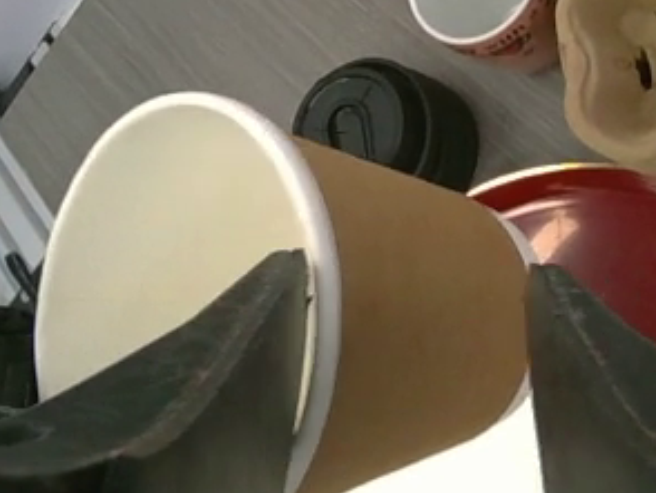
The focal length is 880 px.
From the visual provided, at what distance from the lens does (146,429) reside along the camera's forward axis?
3.13 inches

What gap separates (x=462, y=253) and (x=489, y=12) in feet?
0.899

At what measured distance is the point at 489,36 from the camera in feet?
1.283

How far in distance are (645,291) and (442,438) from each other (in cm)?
27.3

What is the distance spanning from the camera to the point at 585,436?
0.097 m

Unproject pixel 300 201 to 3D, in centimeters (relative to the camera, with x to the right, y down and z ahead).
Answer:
(-0.4, -0.7, 14.3)

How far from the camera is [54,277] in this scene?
188mm

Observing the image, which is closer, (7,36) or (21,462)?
(21,462)

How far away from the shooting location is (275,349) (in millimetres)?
125

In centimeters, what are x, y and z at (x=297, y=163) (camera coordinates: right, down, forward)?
(-0.5, -1.4, 14.6)

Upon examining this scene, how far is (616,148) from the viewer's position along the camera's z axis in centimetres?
36.5

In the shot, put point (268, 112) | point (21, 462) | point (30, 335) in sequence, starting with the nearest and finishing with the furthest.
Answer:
point (21, 462) → point (30, 335) → point (268, 112)

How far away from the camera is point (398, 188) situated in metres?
0.175

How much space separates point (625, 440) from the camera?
7.7 centimetres

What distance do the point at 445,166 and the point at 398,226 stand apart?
29.7cm

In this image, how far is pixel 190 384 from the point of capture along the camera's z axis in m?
0.092

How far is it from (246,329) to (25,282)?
585mm

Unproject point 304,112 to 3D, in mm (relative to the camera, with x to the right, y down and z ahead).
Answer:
(-12, -73, 473)

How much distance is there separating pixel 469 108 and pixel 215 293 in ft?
1.042

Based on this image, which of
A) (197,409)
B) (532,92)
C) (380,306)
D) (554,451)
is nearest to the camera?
(197,409)

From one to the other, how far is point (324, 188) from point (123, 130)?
0.047m

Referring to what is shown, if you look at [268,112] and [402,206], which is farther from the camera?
[268,112]

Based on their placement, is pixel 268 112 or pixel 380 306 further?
pixel 268 112
